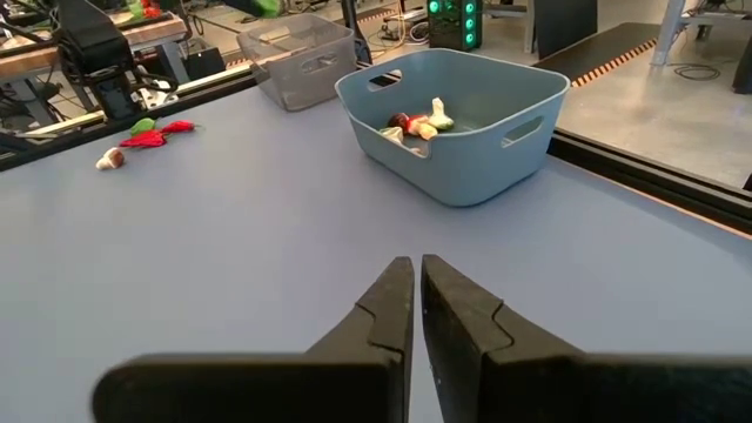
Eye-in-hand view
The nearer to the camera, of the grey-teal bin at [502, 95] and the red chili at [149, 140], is the grey-teal bin.
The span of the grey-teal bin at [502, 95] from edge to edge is 213 millimetres.
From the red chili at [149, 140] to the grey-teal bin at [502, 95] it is 480 millimetres.
